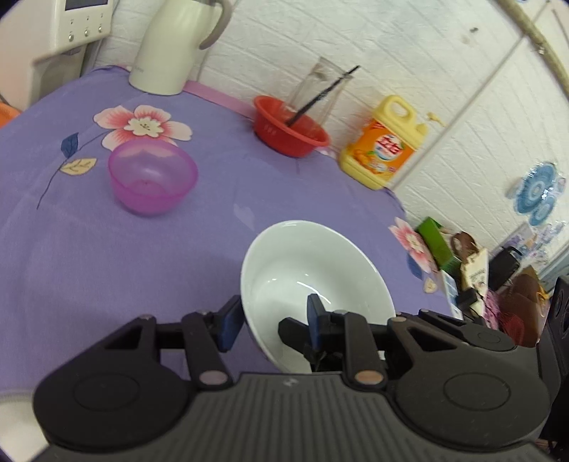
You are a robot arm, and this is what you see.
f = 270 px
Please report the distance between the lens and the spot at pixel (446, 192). 84.1 centimetres
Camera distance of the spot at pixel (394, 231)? 58.0 centimetres
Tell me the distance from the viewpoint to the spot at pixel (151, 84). 40.6 centimetres
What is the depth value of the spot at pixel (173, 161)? 28.3 centimetres
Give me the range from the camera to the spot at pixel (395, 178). 79.3 centimetres
